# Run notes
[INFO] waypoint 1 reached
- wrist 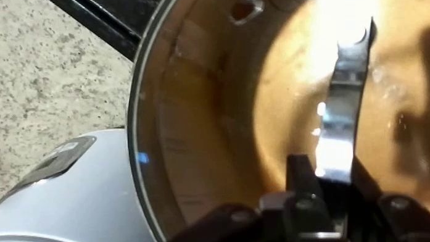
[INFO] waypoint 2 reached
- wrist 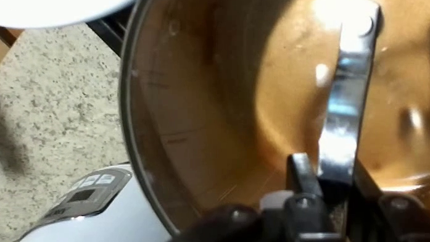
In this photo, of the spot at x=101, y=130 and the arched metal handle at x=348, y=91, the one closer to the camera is the arched metal handle at x=348, y=91.
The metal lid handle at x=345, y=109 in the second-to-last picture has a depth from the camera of 15.1 centimetres.
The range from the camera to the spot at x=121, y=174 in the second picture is 49.8 centimetres.
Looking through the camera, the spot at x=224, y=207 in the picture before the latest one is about 12.3 centimetres away.
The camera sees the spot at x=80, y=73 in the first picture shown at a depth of 50.2 centimetres.
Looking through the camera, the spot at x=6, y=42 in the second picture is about 151.1 centimetres away.
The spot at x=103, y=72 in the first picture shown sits 49.4 centimetres from the camera.
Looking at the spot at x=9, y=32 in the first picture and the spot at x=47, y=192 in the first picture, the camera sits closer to the spot at x=47, y=192 in the first picture.
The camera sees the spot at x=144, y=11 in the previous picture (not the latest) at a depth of 41.0 centimetres.
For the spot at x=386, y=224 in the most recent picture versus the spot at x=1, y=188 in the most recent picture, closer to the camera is the spot at x=386, y=224 in the most recent picture.
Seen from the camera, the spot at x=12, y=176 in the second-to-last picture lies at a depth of 59.0 centimetres.
